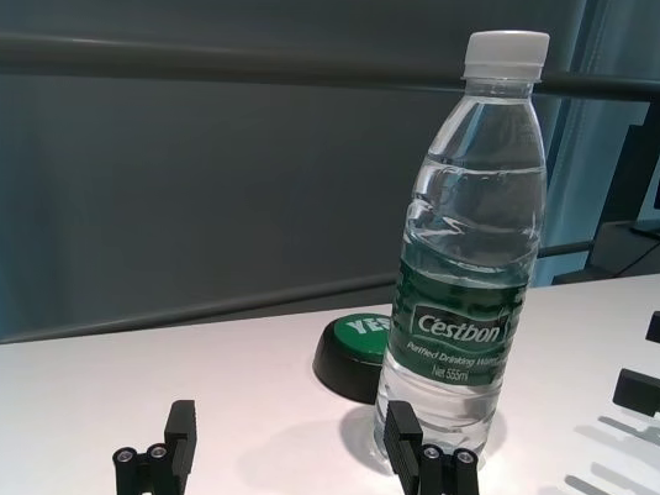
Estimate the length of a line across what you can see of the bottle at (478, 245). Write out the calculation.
Physical span ≈ 5.7 cm
Edges: (403, 234), (536, 255)
Apparent span = √((536 − 403)² + (255 − 234)²) = 135 px
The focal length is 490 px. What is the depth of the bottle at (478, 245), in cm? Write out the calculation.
Distance = focal length × physical span ÷ apparent span = 490 × 5.7 ÷ 135 = 20.7 cm
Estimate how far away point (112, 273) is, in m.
0.814
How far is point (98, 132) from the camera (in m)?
0.723
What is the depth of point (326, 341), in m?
0.346
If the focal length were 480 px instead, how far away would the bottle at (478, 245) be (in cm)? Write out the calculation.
Distance = focal length × physical span ÷ apparent span = 480 × 5.7 ÷ 135 = 20.3 cm
